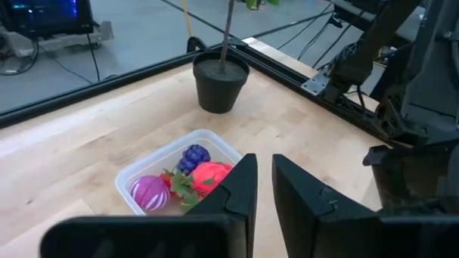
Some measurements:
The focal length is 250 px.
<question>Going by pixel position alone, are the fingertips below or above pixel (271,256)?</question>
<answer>above</answer>
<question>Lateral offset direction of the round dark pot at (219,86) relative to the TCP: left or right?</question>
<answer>left</answer>
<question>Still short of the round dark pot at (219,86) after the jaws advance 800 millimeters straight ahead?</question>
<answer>no</answer>
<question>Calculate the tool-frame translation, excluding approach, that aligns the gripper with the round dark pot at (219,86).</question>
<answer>left: 60 millimeters and down: 42 millimeters</answer>
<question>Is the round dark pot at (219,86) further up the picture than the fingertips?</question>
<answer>yes</answer>
